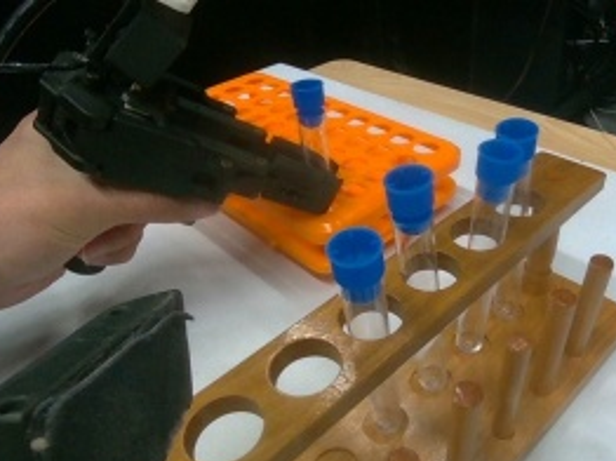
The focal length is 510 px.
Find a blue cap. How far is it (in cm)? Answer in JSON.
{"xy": [412, 177], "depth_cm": 16.7}
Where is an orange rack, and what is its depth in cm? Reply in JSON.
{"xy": [377, 144], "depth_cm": 34.8}
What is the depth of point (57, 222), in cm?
22.3
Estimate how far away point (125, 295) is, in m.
0.32
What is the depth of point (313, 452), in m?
0.21
